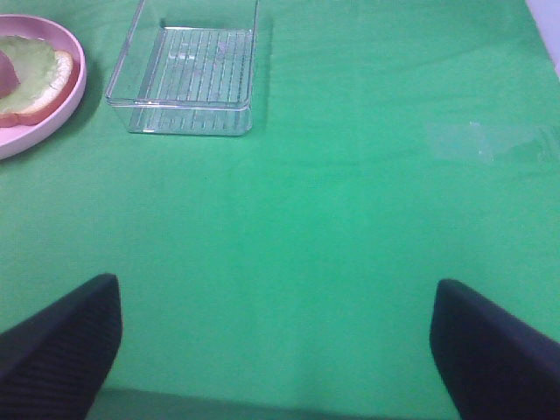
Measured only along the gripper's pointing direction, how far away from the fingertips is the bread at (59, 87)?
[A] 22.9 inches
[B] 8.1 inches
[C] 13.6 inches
C
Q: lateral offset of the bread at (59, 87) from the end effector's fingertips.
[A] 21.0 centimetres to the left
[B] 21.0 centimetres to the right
A
